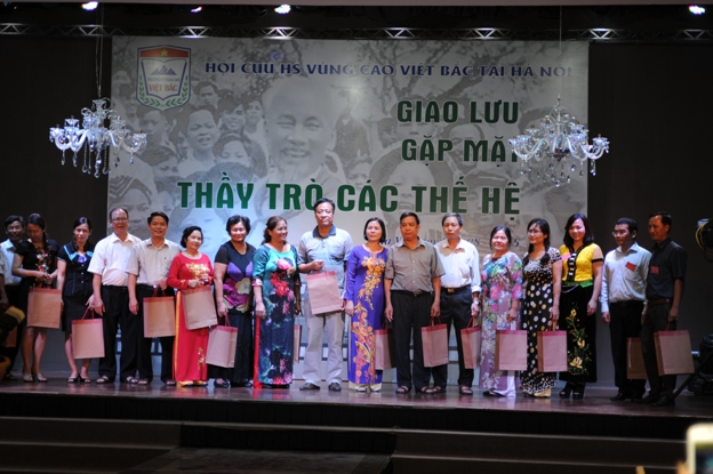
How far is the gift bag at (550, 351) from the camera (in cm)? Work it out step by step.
Opposite edges: (552, 330), (552, 372)
Real span ≈ 37.7 cm
Span in the image = 372 - 330 = 42 px
Focal length ≈ 1310 px
Depth = focal length × real span / span in the image = 1310 × 37.7 / 42 = 1175.9 cm
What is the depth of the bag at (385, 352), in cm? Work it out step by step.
Opposite edges: (384, 328), (384, 370)
Real span ≈ 39.1 cm
Span in the image = 370 - 328 = 42 px
Depth = focal length × real span / span in the image = 1310 × 39.1 / 42 = 1219.5 cm
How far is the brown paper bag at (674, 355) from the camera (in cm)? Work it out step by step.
Opposite edges: (674, 330), (674, 374)
Real span ≈ 38.9 cm
Span in the image = 374 - 330 = 44 px
Depth = focal length × real span / span in the image = 1310 × 38.9 / 44 = 1158.2 cm
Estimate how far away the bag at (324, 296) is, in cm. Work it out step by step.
Opposite edges: (321, 272), (327, 313)
Real span ≈ 37.2 cm
Span in the image = √((327 - 321)² + (313 - 272)²) = 41 px
Depth = focal length × real span / span in the image = 1310 × 37.2 / 41 = 1188.6 cm
